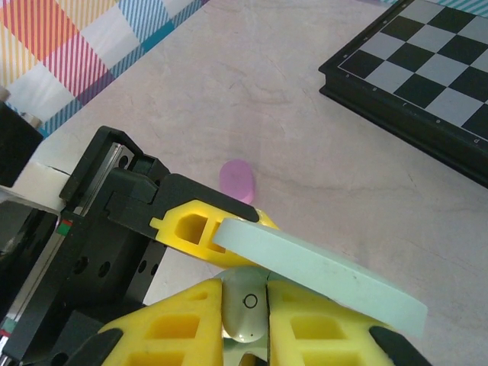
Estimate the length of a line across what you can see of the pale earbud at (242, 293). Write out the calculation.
Actual size ~ 2.1 cm
Opposite edges: (242, 267), (242, 342)
Size in the image = 342 - 267 = 75 px
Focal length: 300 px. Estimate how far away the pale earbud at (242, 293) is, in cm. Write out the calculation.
Depth = focal length * actual size / size in the image = 300 * 2.1 / 75 = 8.4 cm
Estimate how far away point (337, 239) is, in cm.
32.4
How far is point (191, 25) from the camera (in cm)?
59.1
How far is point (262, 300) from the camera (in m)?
0.085
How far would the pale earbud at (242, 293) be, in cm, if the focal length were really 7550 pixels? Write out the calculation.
Depth = focal length * actual size / size in the image = 7550 * 2.1 / 75 = 211.4 cm
